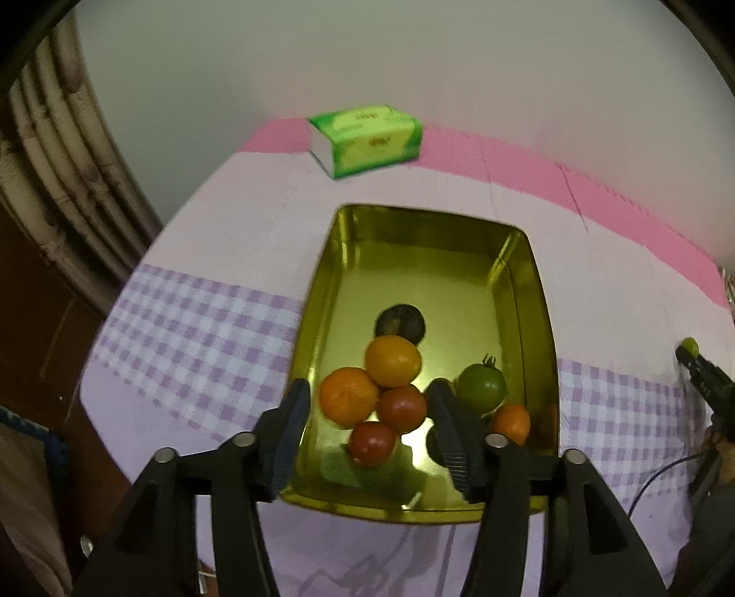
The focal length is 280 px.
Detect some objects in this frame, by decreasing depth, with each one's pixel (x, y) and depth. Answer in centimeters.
green tissue box: [352, 141]; 29.6 cm
gold metal tray: [475, 283]; 25.1 cm
dark round fruit: [406, 321]; 20.0 cm
dark round fruit: [433, 452]; 18.1 cm
green tomato: [481, 387]; 17.6 cm
dark round fruit: [404, 408]; 17.4 cm
orange fruit: [391, 361]; 17.2 cm
orange fruit: [347, 396]; 17.1 cm
dark round fruit: [370, 443]; 16.2 cm
orange fruit: [512, 421]; 15.7 cm

